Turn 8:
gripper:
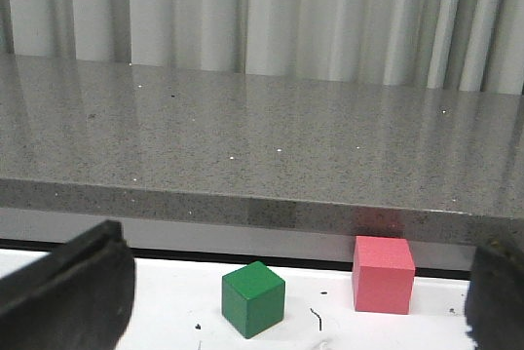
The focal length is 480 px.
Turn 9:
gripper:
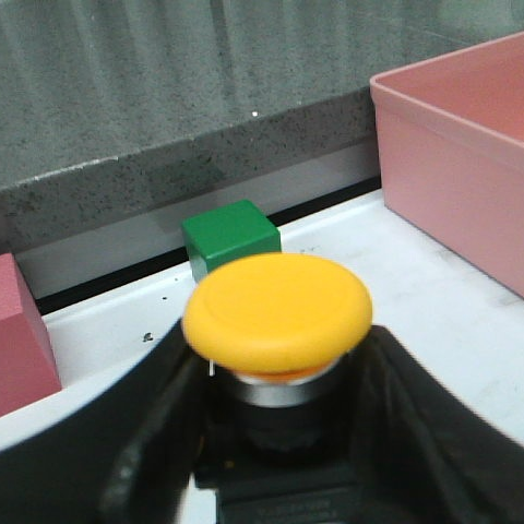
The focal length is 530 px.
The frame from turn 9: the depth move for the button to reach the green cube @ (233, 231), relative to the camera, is farther
